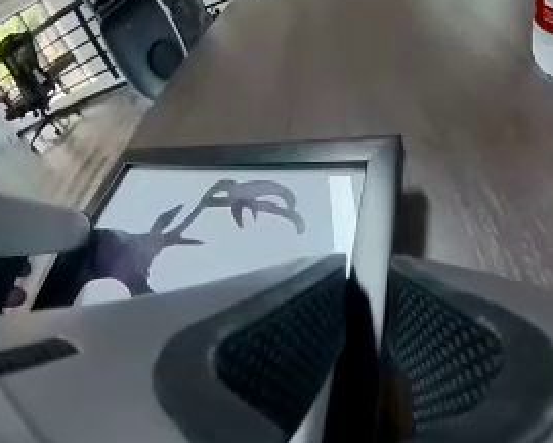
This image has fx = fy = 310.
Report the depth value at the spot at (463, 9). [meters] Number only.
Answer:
0.221
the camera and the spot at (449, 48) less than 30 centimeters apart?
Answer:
yes
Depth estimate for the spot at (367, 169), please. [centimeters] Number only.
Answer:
13.0
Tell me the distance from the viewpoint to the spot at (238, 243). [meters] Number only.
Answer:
0.153
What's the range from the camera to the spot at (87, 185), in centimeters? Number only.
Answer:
226.1
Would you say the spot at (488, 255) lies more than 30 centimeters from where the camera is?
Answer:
no
